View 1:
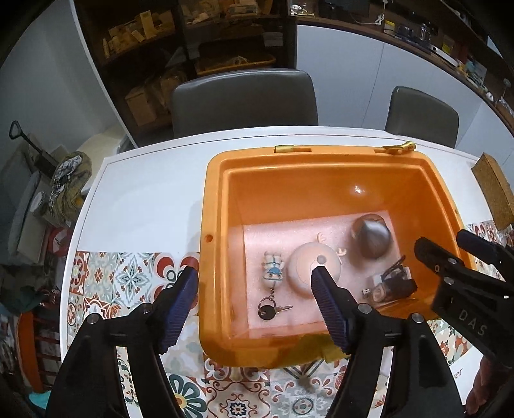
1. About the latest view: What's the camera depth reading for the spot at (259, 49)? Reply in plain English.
Estimated at 77.5 cm.
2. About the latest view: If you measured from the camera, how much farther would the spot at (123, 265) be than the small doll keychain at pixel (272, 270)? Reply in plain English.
Around 5.2 cm, I think.
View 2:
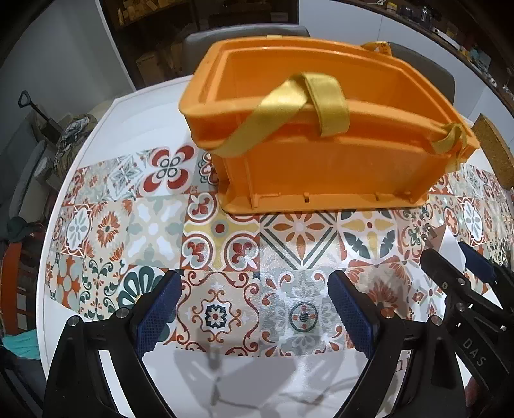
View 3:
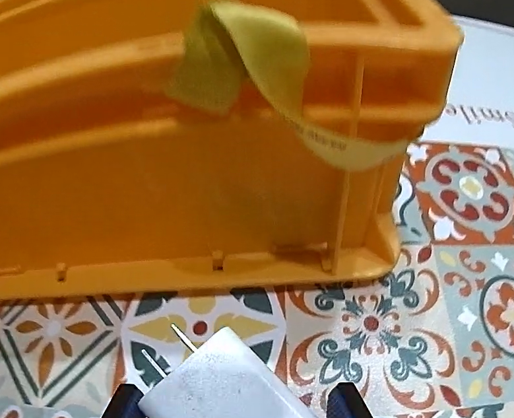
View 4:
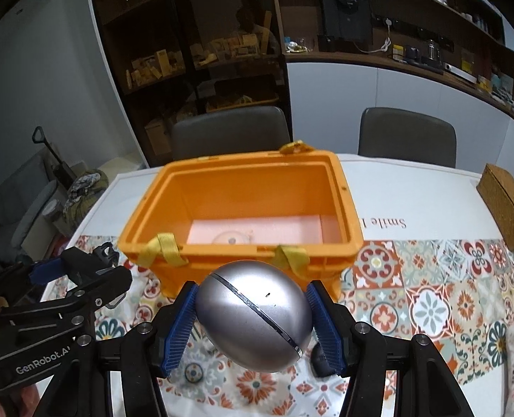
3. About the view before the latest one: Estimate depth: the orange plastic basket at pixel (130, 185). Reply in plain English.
That's 16.6 cm.
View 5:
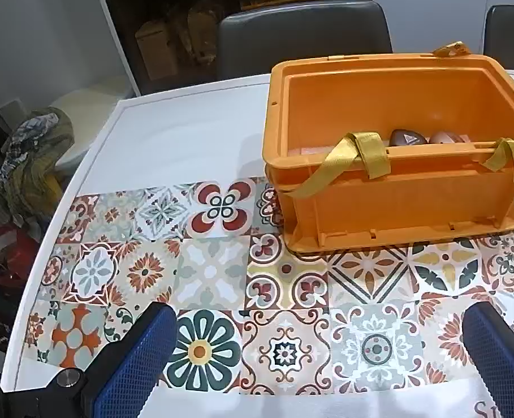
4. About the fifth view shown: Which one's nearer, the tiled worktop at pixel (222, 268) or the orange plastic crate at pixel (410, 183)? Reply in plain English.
That would be the orange plastic crate.
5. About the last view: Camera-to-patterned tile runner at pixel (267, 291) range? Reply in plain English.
Close to 37.8 cm.
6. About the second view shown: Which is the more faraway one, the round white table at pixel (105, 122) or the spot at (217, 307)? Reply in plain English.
The round white table at pixel (105, 122) sits farther back.
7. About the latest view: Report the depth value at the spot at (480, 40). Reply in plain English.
About 88.3 cm from the camera.
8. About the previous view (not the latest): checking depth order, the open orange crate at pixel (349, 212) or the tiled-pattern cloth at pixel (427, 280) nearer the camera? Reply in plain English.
The nearer one is the open orange crate.
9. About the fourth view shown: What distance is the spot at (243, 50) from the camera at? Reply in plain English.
Somewhere near 85.6 cm.
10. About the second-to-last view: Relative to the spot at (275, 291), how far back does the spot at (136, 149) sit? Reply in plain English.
About 139.9 cm further away.
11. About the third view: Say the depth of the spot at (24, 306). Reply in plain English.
22.7 cm, roughly.
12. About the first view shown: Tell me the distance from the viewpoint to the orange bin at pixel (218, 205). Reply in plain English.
The orange bin at pixel (218, 205) sits about 17.1 cm away.
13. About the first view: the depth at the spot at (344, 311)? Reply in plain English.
About 7.2 cm from the camera.
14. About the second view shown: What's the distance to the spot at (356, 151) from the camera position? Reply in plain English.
Estimated at 13.7 cm.
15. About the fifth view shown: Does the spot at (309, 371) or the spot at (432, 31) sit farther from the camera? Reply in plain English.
The spot at (432, 31) is further away.
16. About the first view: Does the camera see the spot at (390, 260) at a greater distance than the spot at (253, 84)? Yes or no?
no
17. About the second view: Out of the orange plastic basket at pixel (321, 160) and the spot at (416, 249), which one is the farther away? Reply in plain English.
I'd go with the spot at (416, 249).
